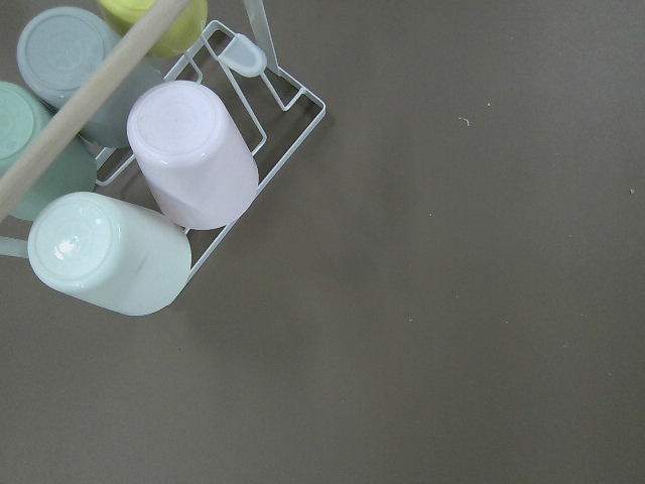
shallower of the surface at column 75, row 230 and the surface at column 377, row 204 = surface at column 75, row 230
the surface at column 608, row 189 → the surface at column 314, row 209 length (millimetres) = 266
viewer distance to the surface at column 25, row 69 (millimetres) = 266
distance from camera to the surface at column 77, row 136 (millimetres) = 329
